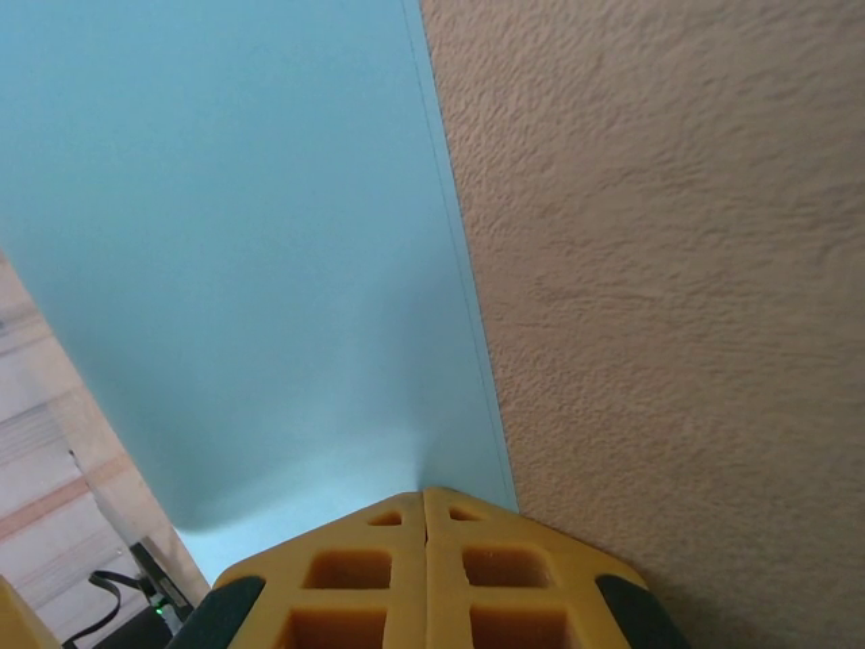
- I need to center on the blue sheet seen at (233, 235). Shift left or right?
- left
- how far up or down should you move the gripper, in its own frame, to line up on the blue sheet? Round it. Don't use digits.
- up by five centimetres
